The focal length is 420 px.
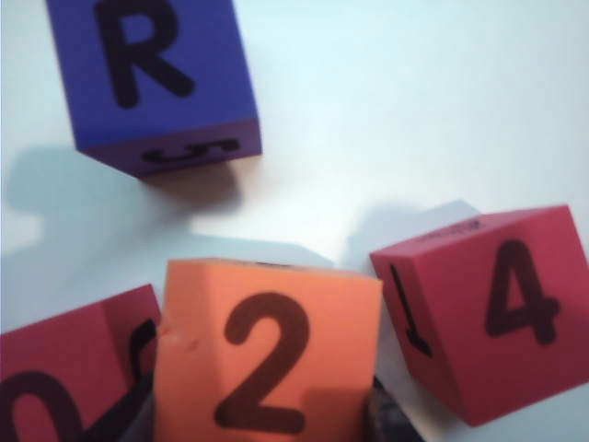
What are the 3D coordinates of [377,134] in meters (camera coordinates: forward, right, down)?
(0.170, 0.031, -0.035)

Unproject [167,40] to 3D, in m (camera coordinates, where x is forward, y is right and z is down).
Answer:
(0.115, -0.037, -0.049)

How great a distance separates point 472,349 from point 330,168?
0.084 metres

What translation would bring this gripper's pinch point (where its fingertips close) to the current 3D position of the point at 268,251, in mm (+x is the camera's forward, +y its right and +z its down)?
(70, -4, -26)

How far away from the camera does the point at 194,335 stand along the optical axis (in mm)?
90

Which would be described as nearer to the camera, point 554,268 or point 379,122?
point 554,268

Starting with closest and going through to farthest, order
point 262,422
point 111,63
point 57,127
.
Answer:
point 262,422, point 111,63, point 57,127

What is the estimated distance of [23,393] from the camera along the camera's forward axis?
4.26 inches

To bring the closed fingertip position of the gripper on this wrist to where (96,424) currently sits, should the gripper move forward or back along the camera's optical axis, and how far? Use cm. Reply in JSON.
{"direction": "back", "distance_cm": 1.7}

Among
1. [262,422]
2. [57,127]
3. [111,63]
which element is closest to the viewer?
[262,422]

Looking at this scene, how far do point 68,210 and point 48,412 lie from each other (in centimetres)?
7.8

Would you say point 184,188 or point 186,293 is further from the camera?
point 184,188

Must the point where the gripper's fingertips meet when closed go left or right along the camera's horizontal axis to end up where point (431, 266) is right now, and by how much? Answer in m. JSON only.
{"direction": "right", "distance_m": 0.046}

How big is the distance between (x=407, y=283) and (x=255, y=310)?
0.057 m

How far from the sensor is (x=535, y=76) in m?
0.176

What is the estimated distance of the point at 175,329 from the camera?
0.090 meters

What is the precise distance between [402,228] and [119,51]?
117mm

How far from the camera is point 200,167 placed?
0.164m

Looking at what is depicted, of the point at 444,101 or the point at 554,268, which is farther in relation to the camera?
the point at 444,101

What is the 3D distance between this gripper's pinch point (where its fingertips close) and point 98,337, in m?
0.048

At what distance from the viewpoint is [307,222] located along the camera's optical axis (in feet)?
0.546

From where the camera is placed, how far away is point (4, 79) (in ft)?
0.523

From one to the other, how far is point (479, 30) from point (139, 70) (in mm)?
138

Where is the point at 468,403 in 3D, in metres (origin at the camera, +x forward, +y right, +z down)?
(0.118, 0.047, 0.051)

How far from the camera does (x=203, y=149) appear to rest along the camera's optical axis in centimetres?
13.9

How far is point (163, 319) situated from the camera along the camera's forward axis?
0.296 ft

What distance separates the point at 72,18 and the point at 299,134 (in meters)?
0.084
